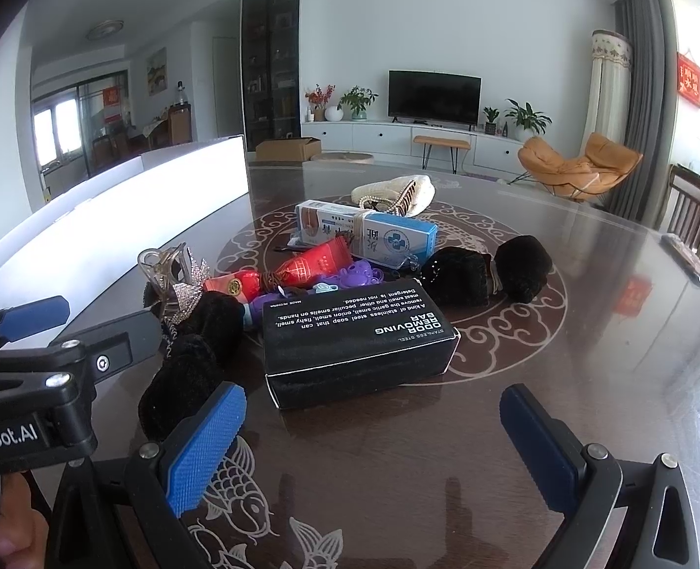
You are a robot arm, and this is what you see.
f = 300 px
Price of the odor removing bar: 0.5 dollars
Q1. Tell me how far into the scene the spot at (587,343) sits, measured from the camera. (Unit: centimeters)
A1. about 18.0 cm

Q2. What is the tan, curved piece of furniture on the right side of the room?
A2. It is a lounge chair.

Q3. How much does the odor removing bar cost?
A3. The odor removing bar costs 0.5 dollars.

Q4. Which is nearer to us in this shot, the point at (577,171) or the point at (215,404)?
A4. the point at (215,404)

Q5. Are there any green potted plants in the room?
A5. Yes, there are.

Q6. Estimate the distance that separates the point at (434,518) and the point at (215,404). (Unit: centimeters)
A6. about 10.5 cm

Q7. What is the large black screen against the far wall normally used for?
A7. It is normally used for watching shows and films.

